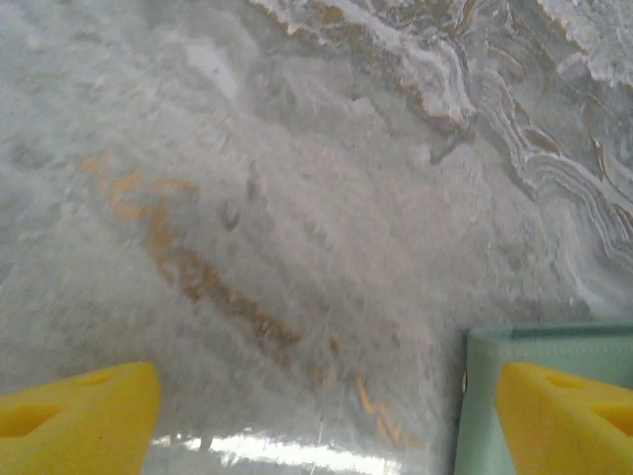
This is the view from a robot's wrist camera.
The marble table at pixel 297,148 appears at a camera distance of 10.7 centimetres.
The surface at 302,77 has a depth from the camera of 10.6 centimetres.
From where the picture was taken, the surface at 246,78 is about 10.2 centimetres away.
